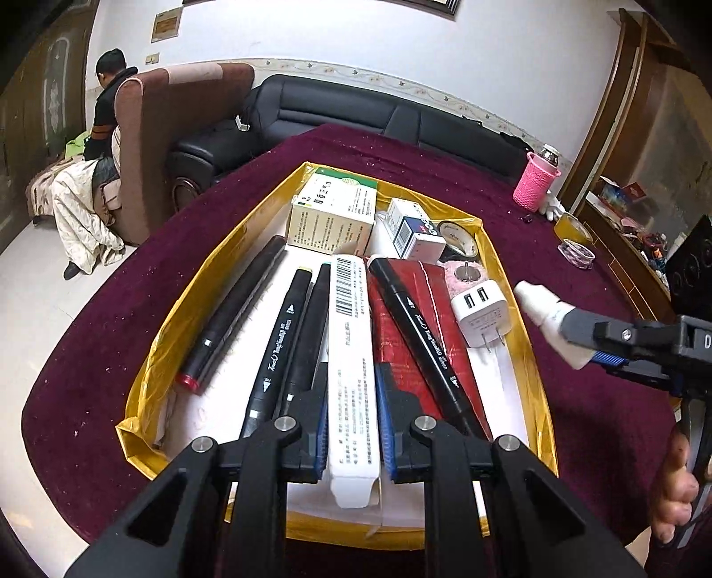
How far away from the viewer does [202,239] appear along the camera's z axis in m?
0.211

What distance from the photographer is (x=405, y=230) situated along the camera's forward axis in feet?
0.823

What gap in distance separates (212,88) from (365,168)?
1270 millimetres

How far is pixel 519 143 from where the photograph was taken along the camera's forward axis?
4.317 ft

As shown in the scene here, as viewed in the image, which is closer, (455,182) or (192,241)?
(192,241)

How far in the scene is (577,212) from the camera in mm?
1201

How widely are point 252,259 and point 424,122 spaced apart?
150.6cm

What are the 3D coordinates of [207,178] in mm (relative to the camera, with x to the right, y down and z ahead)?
(-663, -540, 1012)

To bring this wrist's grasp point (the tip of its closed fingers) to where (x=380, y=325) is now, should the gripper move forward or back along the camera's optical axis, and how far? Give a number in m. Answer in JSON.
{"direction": "forward", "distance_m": 0.036}

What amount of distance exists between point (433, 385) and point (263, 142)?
157.3 centimetres

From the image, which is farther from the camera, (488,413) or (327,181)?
(327,181)

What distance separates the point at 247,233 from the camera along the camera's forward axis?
18.9cm

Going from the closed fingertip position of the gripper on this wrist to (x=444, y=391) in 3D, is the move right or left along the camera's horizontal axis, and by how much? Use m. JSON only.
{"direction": "right", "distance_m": 0.048}

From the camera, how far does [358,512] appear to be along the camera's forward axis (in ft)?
0.344

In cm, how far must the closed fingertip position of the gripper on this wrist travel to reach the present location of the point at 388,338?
3.8

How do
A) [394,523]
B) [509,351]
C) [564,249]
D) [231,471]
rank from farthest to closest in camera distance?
[564,249], [509,351], [394,523], [231,471]

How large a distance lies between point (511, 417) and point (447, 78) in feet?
6.073

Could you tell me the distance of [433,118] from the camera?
1261mm

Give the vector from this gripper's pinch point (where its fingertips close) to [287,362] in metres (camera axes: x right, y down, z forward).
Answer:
(-0.037, 0.001, 0.017)

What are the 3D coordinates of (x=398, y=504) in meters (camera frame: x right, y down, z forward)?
(0.023, 0.107, 0.111)

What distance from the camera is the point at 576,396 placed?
198mm

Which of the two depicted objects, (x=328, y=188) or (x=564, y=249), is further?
(x=564, y=249)

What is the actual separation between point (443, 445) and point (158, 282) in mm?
207

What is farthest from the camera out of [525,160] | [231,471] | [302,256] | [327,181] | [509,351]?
[525,160]

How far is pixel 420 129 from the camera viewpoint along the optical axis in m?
1.282

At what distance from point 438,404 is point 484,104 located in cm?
190.5

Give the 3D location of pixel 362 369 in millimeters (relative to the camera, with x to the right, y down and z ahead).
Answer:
(3, 28, 107)
